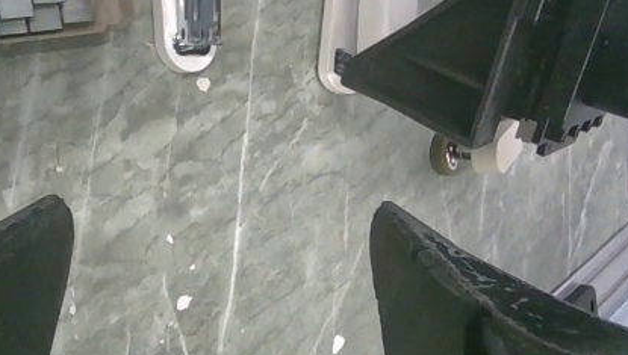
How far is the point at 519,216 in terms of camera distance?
0.501m

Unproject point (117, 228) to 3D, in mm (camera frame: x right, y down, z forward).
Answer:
(-79, 21, 256)

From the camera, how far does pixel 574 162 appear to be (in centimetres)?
57.0

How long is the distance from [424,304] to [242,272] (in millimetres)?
205

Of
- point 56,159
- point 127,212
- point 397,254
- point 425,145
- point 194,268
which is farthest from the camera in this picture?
point 425,145

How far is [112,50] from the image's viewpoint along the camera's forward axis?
0.250m

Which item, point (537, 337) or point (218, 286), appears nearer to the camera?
point (537, 337)

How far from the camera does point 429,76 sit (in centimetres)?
28.1

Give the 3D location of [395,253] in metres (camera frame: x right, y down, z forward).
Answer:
(0.015, 0.014, 0.128)

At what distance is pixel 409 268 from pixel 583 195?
51.3cm

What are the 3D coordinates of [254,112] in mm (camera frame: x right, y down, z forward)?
(-28, -31, 307)

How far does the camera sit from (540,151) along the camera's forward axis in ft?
0.923

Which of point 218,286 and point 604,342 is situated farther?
point 218,286

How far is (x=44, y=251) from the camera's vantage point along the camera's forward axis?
0.408ft

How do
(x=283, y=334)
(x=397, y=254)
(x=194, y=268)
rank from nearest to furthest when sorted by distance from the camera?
(x=397, y=254), (x=194, y=268), (x=283, y=334)

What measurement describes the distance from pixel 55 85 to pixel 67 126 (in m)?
0.016

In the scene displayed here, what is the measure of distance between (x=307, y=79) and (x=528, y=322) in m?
0.259

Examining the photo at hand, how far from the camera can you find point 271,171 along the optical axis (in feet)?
1.037

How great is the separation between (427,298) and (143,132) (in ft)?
0.598

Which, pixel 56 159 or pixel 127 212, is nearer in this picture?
pixel 56 159

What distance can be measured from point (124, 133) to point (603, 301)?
1.659ft

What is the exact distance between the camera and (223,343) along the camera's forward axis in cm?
29.9

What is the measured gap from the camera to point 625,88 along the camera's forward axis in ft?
0.818
